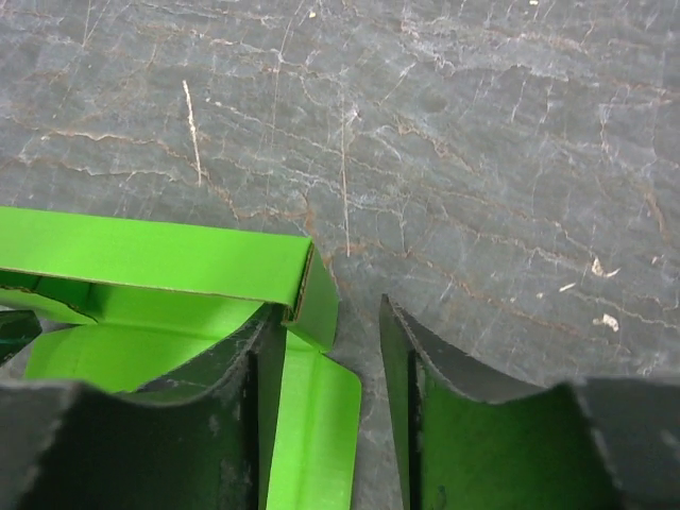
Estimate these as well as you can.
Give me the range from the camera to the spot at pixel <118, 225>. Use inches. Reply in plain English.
The camera is 5.1 in from the spot at pixel <118, 225>.

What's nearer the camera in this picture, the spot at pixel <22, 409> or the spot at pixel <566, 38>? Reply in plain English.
That would be the spot at pixel <22, 409>.

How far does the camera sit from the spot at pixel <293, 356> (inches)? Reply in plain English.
The camera is 7.5 in from the spot at pixel <293, 356>.

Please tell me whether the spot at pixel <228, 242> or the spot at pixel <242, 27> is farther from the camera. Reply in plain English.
The spot at pixel <242, 27>, I'd say.

